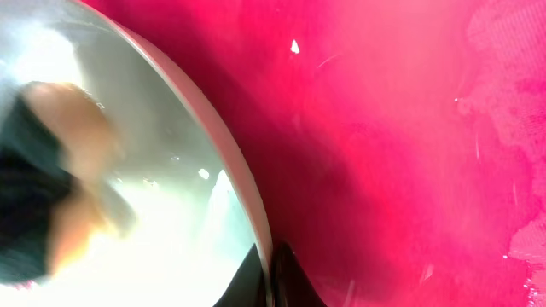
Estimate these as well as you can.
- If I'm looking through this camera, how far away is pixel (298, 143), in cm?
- 8.3 centimetres.
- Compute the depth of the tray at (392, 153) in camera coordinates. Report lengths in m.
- 0.072 metres.
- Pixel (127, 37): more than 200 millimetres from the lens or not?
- Nope.
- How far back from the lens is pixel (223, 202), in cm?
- 10.0 centimetres.
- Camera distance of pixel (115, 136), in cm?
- 11.7 centimetres.
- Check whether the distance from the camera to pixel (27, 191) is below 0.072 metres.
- Nope.
